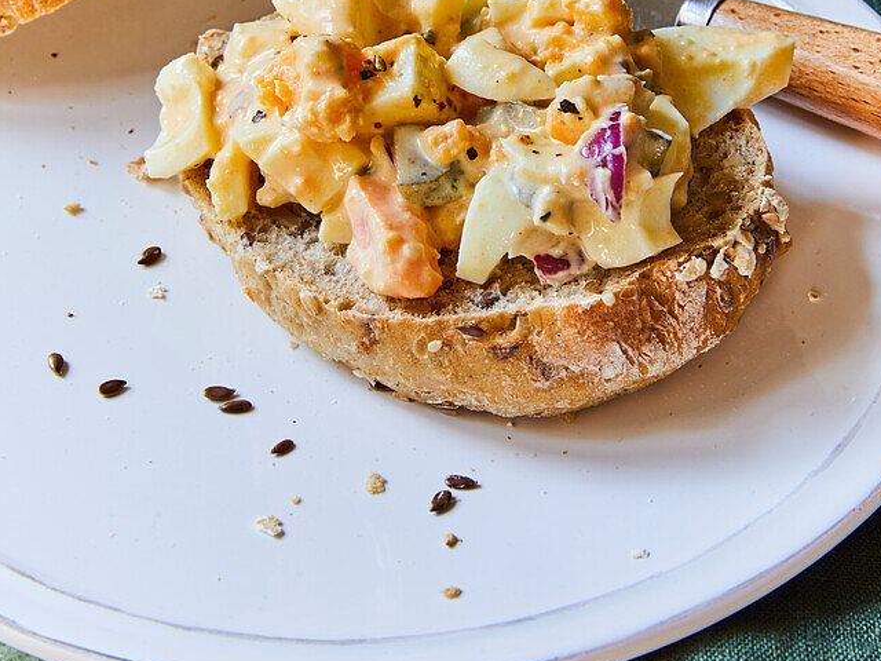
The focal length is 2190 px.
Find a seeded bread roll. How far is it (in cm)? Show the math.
Position in the image: (514, 307)
Opposite edges: (255, 303), (764, 276)
Apparent size = √((764 - 255)² + (303 - 276)²) = 510 px
Physical size ≈ 8.8 cm
Distance = focal length × physical size / apparent size = 2190 × 8.8 / 510 = 37.8 cm
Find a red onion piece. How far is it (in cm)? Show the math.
Position in the image: (606, 163)
Opposite edges: (606, 114), (613, 223)
Apparent size = √((613 - 606)² + (223 - 114)²) = 109 px
Physical size ≈ 1.8 cm
Distance = focal length × physical size / apparent size = 2190 × 1.8 / 109 = 36.2 cm
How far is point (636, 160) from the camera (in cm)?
36.9
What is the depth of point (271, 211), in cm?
40.1
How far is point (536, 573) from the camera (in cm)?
35.7
